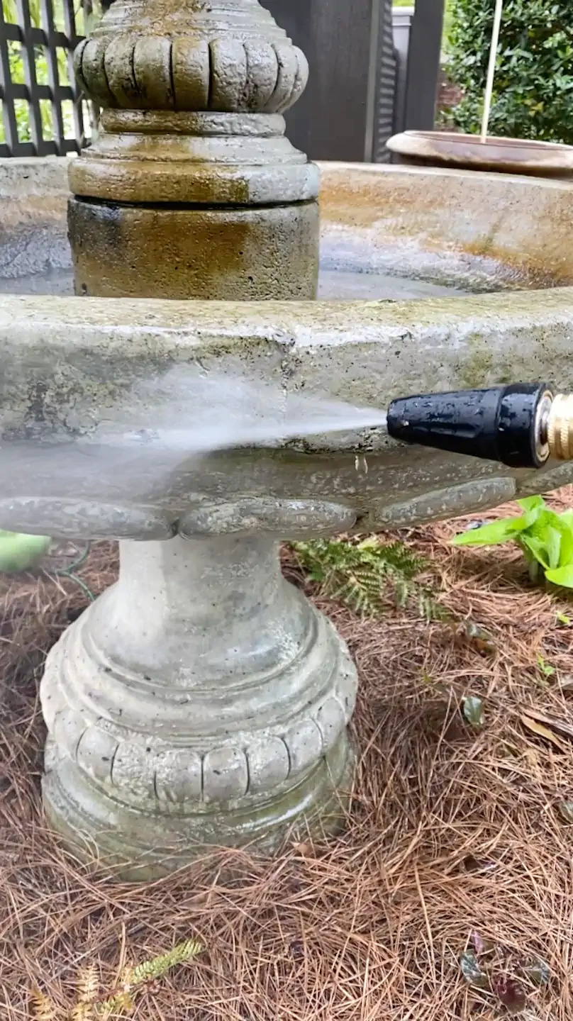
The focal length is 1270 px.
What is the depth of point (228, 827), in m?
1.335
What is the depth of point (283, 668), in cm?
135.9
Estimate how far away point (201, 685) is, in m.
1.327
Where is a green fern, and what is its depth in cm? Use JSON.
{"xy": [368, 574], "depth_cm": 177.6}
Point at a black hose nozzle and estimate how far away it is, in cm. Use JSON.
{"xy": [478, 422], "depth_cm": 86.8}
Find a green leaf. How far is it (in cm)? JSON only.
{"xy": [491, 533], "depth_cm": 178.8}
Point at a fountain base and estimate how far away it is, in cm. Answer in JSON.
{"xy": [197, 710], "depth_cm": 131.8}
